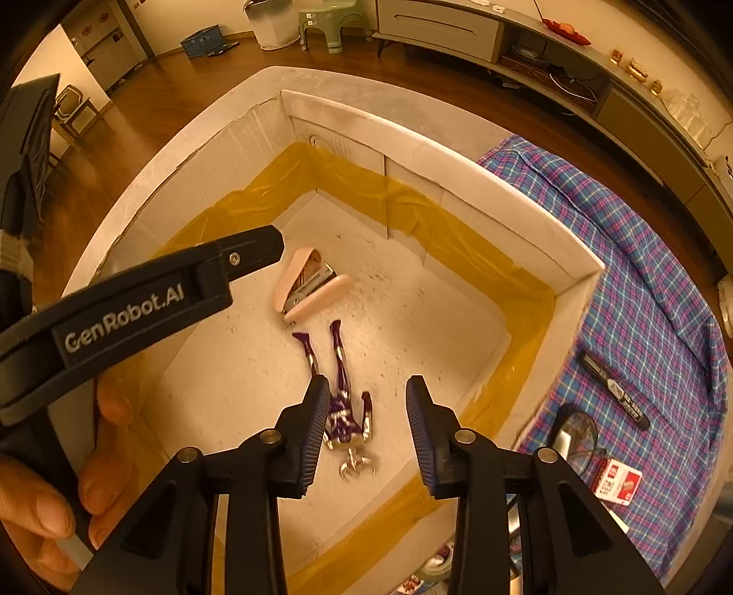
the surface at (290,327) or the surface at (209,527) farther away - The surface at (290,327)
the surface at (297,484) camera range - 6.3 centimetres
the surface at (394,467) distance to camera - 18.7 centimetres
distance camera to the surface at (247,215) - 20.5 centimetres
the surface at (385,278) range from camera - 22.8 centimetres
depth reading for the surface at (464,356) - 20.5 centimetres
